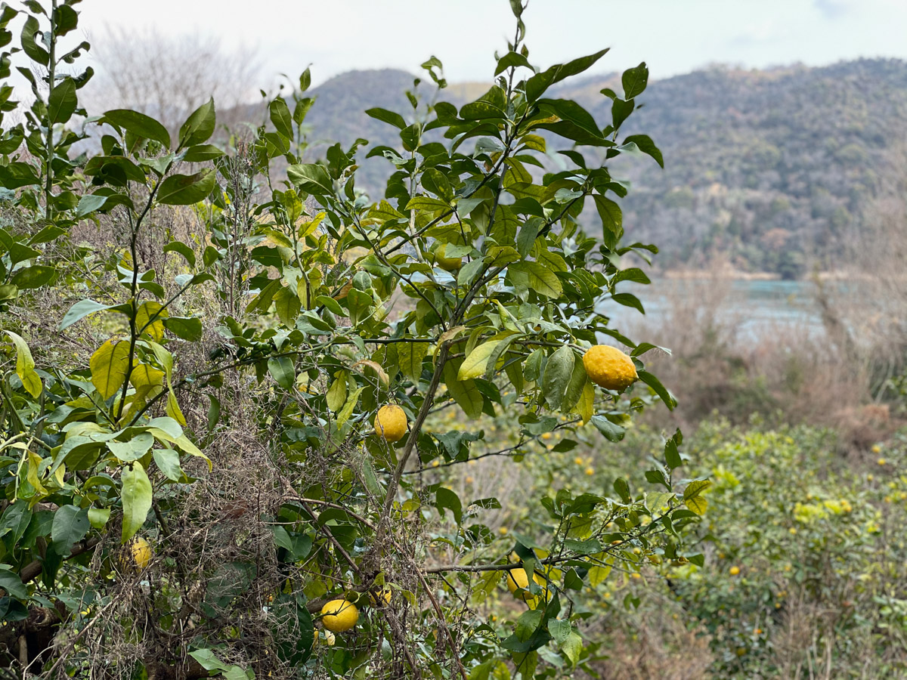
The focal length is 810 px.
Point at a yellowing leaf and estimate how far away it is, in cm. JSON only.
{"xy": [26, 366], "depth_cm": 114.0}
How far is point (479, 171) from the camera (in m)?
1.352
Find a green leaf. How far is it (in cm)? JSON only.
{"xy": [558, 74], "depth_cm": 112.2}
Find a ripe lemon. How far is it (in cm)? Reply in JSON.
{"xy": [609, 367], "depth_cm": 118.0}
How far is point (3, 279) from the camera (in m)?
1.196
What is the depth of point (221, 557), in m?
1.309
